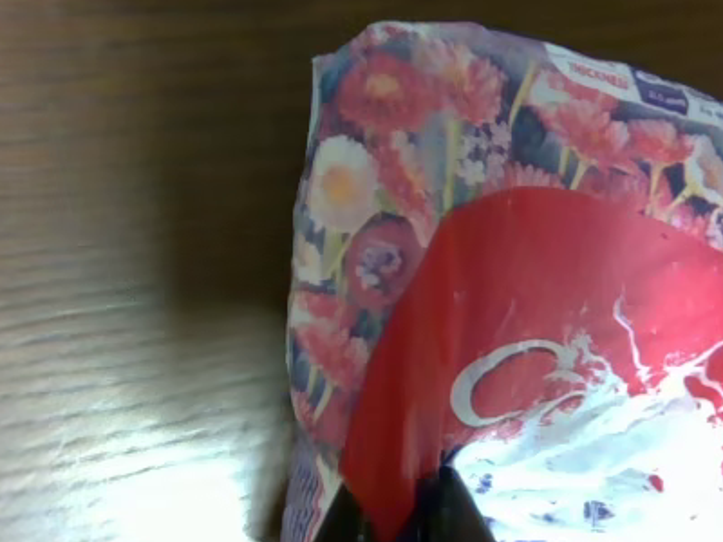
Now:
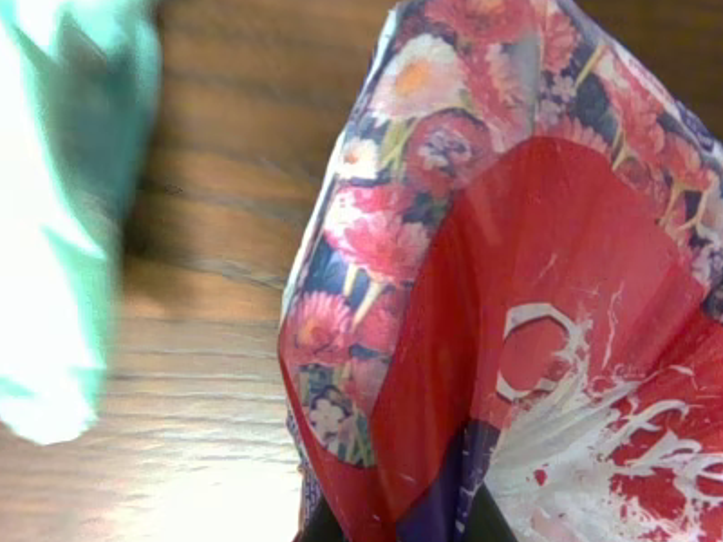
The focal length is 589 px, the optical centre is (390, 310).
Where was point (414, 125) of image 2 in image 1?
moved
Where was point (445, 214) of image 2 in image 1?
moved
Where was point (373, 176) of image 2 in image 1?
moved
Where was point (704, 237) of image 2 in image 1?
moved
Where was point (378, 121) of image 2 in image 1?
moved
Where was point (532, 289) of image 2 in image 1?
moved
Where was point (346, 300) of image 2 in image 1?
moved
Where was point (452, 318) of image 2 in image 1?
moved
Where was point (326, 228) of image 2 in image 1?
moved
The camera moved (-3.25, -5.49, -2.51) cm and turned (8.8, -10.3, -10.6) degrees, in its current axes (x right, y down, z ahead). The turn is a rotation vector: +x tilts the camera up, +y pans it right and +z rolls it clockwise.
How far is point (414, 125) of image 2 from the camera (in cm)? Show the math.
Same point in image 1: it moved, so can't triangulate
Depth ≈ 7.7 cm
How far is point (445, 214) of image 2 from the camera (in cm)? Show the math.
Same point in image 1: it moved, so can't triangulate
Depth ≈ 7.7 cm
